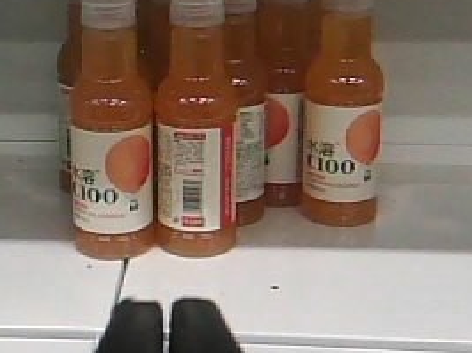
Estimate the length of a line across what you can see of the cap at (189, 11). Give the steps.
Physical span ≈ 3.9 cm
Opposite edges: (171, 11), (224, 11)
Apparent span = 224 - 171 = 53 px
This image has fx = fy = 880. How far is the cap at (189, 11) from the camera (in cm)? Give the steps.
Depth = focal length * physical span / apparent span = 880 * 3.9 / 53 = 64.8 cm
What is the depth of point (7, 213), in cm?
76.1
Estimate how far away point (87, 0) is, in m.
0.637
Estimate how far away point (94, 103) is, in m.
0.644
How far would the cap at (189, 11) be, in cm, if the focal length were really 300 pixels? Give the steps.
Depth = focal length * physical span / apparent span = 300 * 3.9 / 53 = 22.1 cm
